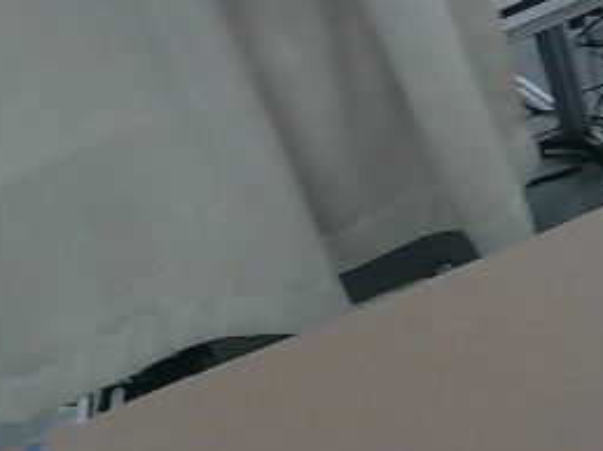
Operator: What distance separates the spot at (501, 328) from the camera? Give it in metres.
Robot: 0.447 m.
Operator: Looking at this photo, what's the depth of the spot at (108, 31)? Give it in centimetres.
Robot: 68.0 cm.
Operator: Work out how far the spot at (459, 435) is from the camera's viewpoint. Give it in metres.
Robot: 0.395 m.
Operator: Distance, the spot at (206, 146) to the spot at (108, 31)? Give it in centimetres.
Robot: 9.5 cm.
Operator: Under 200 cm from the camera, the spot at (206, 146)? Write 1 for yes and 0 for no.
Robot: 1
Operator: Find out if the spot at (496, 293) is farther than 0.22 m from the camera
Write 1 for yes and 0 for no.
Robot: 1
